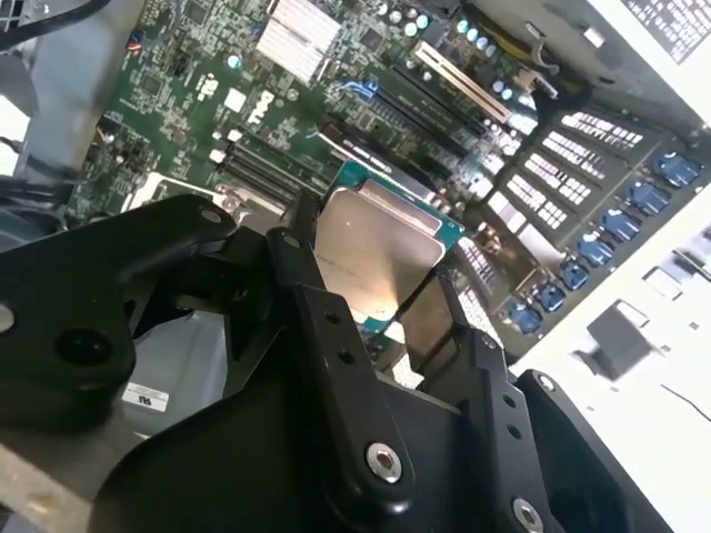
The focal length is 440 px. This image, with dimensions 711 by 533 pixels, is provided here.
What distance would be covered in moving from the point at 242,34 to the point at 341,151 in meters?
0.113

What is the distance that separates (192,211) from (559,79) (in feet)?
0.924

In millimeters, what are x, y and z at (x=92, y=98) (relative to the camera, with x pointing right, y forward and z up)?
(-195, 323, 124)

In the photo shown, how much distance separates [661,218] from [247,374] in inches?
9.51

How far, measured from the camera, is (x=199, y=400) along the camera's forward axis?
0.336 meters

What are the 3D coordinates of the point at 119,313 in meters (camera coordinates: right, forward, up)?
(-0.037, 0.069, -0.008)

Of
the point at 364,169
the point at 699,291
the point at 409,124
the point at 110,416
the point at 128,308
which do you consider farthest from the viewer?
the point at 699,291

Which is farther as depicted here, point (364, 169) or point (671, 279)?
point (671, 279)

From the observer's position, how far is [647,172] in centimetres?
25.2

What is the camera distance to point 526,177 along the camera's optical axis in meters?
0.342

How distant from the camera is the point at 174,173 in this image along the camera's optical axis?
34.3cm

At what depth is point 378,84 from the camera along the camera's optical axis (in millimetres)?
319

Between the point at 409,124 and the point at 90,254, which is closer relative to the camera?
the point at 90,254

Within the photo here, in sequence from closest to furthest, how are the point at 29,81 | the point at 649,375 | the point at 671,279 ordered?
the point at 29,81, the point at 671,279, the point at 649,375

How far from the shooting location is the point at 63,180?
35.2 centimetres

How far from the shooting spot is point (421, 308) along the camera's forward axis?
14.6 cm

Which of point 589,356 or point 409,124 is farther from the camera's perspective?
point 589,356

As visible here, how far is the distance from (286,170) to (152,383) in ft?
0.624

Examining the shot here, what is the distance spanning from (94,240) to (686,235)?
26.8 centimetres

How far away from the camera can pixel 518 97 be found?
329mm

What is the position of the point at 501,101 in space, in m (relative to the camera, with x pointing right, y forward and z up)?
(0.110, 0.328, 0.123)

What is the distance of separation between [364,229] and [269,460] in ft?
0.272

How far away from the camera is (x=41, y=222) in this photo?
14.55 inches
